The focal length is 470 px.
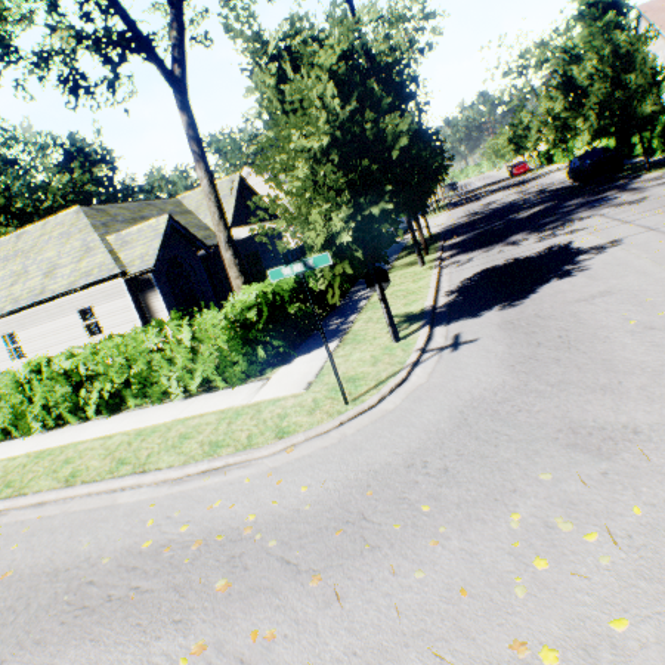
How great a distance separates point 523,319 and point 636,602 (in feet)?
19.5

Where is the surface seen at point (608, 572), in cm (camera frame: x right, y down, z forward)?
(186, 160, 333)

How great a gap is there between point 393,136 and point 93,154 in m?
84.8

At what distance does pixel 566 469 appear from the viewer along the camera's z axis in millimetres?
4412

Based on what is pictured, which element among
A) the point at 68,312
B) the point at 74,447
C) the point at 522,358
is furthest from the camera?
the point at 68,312

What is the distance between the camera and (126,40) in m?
14.8

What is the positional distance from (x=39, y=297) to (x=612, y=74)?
28.0 m

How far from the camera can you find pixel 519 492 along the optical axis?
14.2 feet

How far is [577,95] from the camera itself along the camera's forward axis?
26.5 m

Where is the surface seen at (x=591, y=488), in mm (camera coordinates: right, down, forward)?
(2179, 1291, 4088)

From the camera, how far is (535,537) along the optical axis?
3815 mm

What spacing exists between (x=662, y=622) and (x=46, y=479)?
9.06 meters

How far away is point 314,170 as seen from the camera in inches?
307

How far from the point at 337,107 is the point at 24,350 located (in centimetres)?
2316

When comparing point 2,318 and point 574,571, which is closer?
point 574,571

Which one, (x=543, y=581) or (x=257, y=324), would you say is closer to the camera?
(x=543, y=581)

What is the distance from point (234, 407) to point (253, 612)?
200 inches

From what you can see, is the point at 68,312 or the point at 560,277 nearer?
the point at 560,277

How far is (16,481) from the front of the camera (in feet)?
29.9

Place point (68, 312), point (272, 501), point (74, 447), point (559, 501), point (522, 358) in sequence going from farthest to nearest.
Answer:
1. point (68, 312)
2. point (74, 447)
3. point (522, 358)
4. point (272, 501)
5. point (559, 501)

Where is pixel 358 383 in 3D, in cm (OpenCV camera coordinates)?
(43, 82, 796)

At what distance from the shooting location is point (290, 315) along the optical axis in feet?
37.8

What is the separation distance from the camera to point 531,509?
13.5 feet
